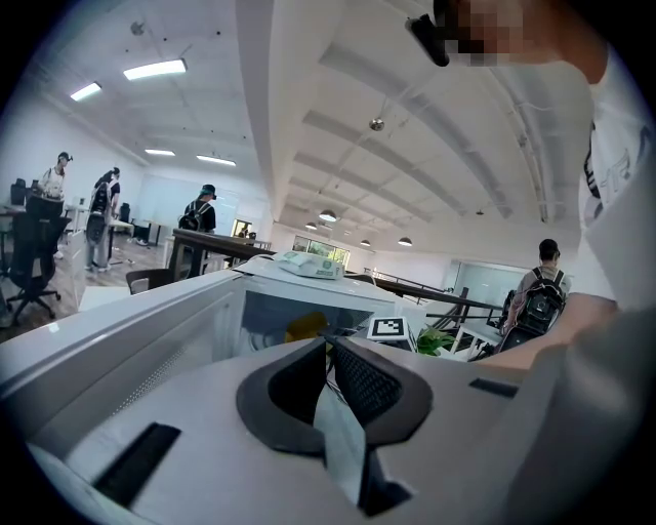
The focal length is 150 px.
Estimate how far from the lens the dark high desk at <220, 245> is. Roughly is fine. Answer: Roughly 0.73 m.
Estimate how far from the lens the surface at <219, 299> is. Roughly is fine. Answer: Roughly 0.17 m.
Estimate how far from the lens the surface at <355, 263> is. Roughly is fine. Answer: Roughly 6.24 m.
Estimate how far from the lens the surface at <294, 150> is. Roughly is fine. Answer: Roughly 3.51 m.
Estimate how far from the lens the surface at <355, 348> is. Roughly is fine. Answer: Roughly 0.09 m.
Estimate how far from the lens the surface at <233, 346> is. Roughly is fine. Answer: Roughly 0.27 m.
